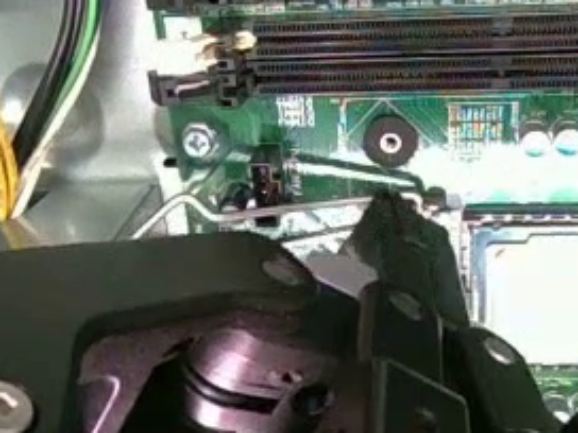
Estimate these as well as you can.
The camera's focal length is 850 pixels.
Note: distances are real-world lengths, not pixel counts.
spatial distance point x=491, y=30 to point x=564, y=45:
1.5 cm
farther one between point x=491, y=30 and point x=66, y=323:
point x=491, y=30
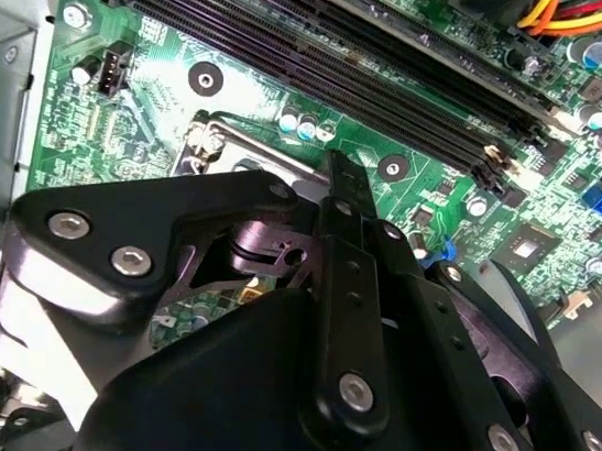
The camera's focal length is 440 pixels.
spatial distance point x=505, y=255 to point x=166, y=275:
15.9 cm
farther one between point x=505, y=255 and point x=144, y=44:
point x=505, y=255
